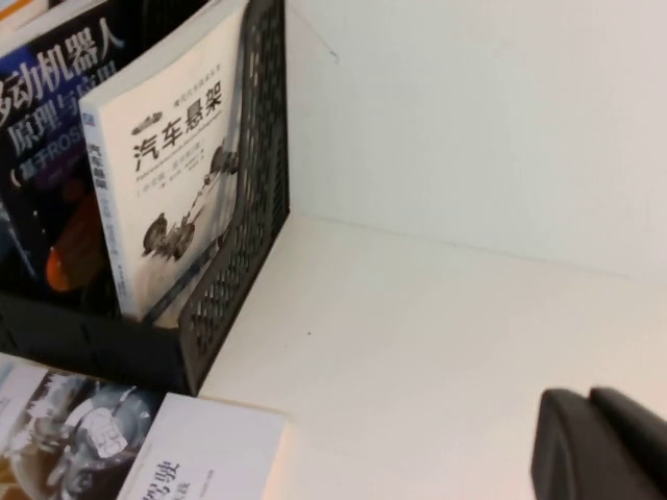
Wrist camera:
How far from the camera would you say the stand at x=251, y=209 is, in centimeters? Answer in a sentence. It's roughly 58.3 cm from the lens.
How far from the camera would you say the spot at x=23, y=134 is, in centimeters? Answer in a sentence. It's roughly 45.0 cm from the lens.
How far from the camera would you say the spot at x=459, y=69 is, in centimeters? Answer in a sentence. It's roughly 52.2 cm from the lens.
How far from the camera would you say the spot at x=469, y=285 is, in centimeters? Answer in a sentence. It's roughly 63.1 cm from the lens.
